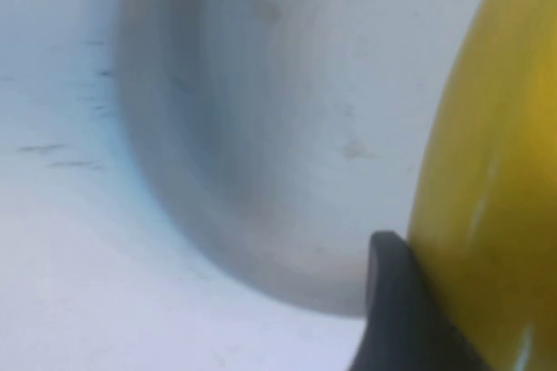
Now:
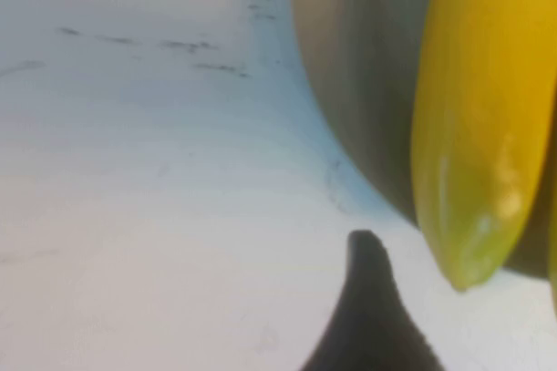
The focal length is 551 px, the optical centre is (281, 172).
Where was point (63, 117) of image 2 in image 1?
out of view
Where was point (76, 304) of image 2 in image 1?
out of view
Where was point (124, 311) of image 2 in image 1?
out of view
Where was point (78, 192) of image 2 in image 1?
out of view
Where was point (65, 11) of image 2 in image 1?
out of view
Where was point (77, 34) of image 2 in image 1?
out of view
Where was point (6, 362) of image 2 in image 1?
out of view
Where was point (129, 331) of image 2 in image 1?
out of view
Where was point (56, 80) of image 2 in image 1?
out of view
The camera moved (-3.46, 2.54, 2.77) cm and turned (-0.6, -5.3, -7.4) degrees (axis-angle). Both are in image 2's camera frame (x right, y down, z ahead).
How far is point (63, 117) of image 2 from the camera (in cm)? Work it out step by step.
In image 1: out of view, so can't triangulate
Depth ≈ 20.5 cm
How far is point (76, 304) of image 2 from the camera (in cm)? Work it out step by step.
In image 1: out of view, so can't triangulate
Depth ≈ 21.8 cm
